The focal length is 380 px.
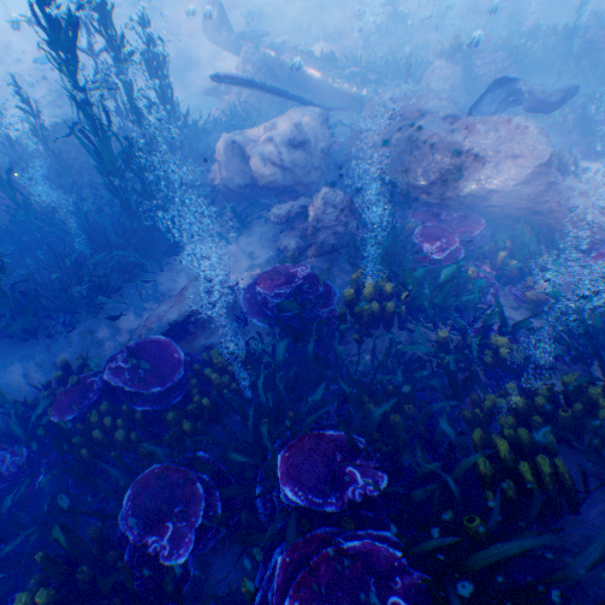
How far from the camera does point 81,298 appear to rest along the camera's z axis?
7.84 metres

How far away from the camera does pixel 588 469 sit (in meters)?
4.10

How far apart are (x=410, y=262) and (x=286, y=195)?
404 cm

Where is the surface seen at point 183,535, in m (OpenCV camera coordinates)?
(-1.27, 2.45, 4.18)

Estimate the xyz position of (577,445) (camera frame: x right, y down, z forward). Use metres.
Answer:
(2.95, 1.52, 4.38)

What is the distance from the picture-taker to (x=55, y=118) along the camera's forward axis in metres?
18.0

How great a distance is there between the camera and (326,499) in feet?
13.1

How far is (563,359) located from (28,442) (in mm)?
7718

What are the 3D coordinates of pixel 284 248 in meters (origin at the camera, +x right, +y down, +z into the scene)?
(-0.44, -1.27, 8.83)

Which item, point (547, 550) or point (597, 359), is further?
point (597, 359)

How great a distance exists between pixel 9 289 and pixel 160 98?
20.2 ft

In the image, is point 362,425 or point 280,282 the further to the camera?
point 280,282

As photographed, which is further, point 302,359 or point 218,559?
point 302,359

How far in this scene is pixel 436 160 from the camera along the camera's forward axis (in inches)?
336

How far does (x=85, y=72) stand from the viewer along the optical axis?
2191 centimetres

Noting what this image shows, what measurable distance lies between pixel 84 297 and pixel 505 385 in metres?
7.25

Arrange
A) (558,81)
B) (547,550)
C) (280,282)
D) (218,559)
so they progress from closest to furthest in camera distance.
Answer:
(547,550), (218,559), (280,282), (558,81)

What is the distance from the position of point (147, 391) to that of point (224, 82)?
9.38 metres

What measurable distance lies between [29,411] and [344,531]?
228 inches

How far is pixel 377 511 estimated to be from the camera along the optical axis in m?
4.14

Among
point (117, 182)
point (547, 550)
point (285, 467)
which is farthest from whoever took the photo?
point (117, 182)

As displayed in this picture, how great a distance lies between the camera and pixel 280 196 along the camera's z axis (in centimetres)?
1015

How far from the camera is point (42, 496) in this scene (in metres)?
5.59
